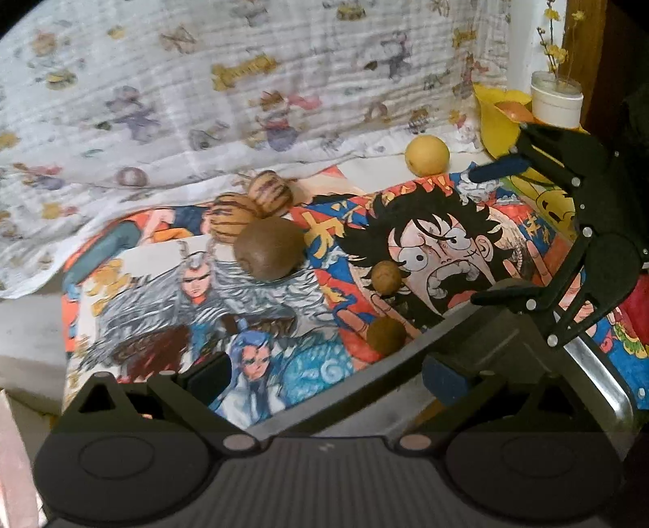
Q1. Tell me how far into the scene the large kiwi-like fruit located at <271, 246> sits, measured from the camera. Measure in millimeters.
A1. 243 millimeters.

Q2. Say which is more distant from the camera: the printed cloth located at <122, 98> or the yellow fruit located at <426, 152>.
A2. The yellow fruit.

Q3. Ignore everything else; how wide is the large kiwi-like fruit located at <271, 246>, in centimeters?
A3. 6.1 centimeters.

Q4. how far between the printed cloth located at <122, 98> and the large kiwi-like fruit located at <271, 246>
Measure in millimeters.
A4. 226 millimeters.

